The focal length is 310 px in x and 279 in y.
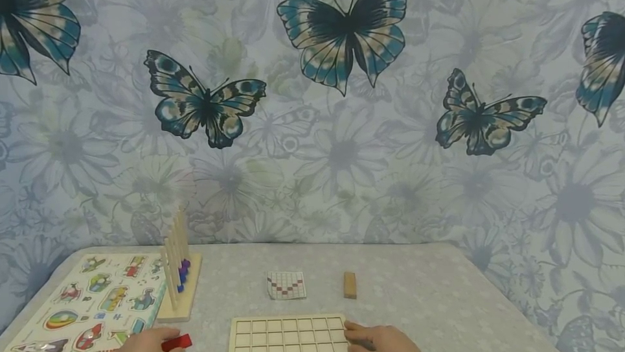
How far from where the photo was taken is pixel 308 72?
0.626m

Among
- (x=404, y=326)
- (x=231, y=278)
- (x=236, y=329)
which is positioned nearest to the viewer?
(x=236, y=329)

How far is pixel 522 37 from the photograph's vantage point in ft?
2.244

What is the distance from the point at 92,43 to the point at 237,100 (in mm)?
276

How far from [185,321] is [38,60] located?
604mm

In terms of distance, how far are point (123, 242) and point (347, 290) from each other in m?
0.565

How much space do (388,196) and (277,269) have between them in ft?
1.102

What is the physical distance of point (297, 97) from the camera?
64.4 cm

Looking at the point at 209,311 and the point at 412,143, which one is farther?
the point at 412,143

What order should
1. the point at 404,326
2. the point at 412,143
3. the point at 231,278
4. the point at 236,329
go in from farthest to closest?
the point at 412,143, the point at 231,278, the point at 404,326, the point at 236,329

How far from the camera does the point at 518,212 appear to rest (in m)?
0.724

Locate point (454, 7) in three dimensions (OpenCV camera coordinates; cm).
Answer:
(25.9, -34.4, 62.5)

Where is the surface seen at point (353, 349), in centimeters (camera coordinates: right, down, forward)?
(6.9, 32.5, 50.8)

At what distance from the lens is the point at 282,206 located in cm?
75.1

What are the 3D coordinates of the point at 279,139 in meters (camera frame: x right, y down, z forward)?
(-0.073, -0.088, 0.680)

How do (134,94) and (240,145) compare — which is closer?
(134,94)

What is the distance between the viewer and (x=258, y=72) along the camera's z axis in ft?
2.063

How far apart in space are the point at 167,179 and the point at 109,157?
126 mm

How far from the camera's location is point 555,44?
2.133ft

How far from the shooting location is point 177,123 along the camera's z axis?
25.41 inches

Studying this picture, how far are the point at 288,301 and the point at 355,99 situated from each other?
48.7cm

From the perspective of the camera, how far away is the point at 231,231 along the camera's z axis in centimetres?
78.2

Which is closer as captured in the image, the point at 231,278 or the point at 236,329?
the point at 236,329
